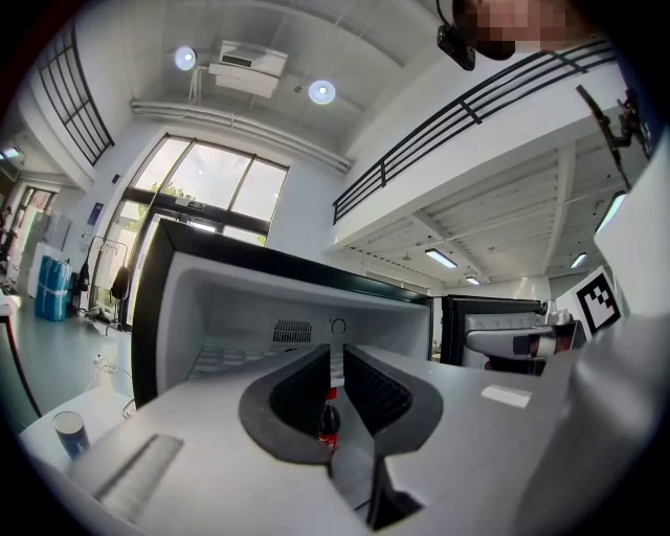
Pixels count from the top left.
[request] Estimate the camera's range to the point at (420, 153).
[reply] 1.68m
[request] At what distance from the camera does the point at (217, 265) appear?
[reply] 0.10m
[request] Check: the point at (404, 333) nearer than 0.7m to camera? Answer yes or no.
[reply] yes
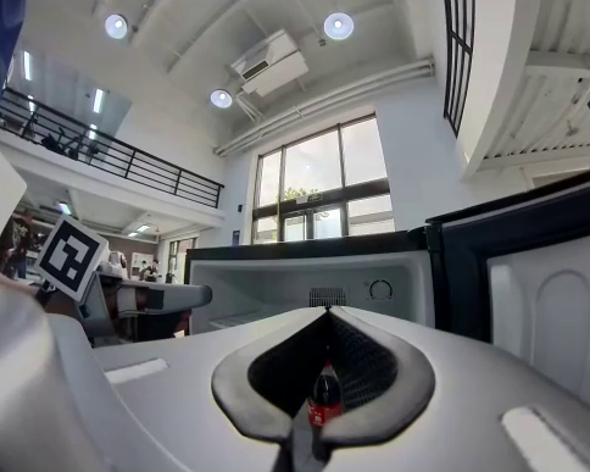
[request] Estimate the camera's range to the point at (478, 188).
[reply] 1.81m
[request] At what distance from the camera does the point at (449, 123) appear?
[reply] 2.06m
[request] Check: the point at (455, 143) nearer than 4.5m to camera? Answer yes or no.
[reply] yes
